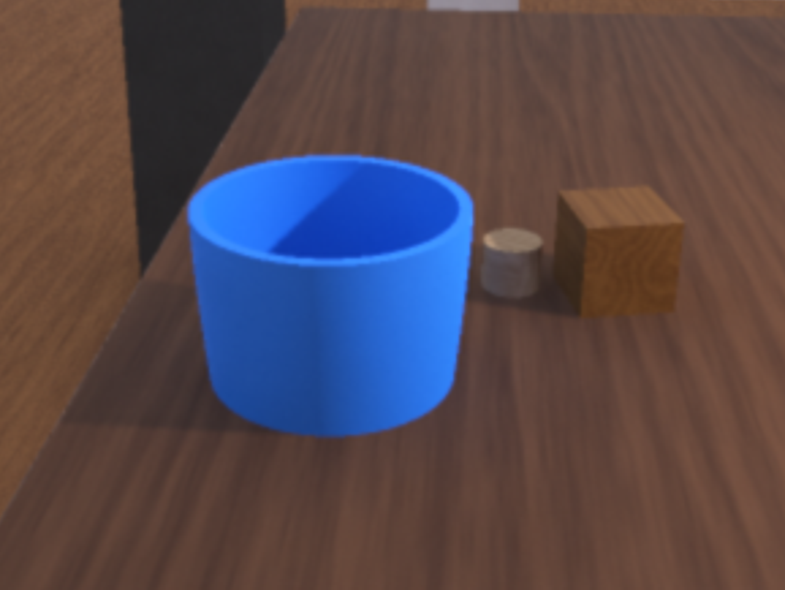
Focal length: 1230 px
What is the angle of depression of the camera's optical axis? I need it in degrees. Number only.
27
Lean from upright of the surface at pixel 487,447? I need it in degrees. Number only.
90
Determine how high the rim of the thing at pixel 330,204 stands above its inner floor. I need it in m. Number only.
0.067
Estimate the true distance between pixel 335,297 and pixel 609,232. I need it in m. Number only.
0.152
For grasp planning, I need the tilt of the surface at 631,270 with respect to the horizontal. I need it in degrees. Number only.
90
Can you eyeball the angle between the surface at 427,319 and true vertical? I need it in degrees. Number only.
4
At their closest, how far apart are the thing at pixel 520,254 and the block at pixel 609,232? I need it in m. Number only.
0.008
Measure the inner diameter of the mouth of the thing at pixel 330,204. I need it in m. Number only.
0.098
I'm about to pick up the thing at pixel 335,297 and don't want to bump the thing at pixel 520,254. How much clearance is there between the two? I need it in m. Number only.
0.047
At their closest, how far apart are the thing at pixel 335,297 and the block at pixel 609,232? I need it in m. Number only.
0.063
